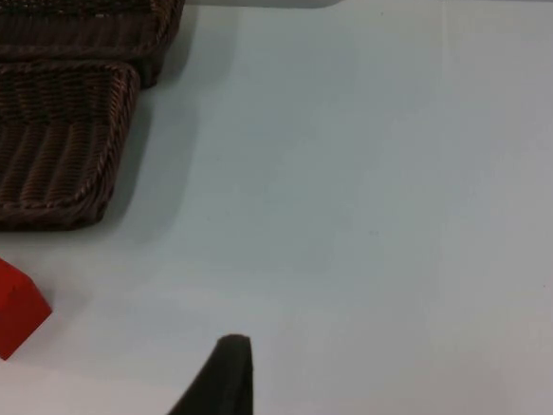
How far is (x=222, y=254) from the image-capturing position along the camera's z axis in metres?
0.484

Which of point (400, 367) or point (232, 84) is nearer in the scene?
point (400, 367)

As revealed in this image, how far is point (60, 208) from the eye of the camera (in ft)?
1.466

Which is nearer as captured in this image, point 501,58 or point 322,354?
point 322,354

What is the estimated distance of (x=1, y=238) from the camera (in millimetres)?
508

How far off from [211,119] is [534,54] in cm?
35.9

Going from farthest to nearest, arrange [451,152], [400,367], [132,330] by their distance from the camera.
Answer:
[451,152] → [132,330] → [400,367]

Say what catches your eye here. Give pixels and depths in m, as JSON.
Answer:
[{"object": "red cube", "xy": [8, 303], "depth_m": 0.413}]

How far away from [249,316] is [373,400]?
0.361 feet

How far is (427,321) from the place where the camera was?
0.433 metres

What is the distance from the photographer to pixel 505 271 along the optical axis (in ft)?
1.502

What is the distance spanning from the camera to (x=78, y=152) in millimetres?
557

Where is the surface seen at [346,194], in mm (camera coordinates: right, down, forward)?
(63, -12, 521)

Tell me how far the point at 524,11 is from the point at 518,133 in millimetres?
219

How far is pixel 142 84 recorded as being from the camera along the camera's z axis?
619mm

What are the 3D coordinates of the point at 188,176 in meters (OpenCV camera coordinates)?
(-0.083, -0.030, 0.546)

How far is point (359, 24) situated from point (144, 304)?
43.2 cm

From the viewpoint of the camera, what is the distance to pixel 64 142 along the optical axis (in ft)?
1.861
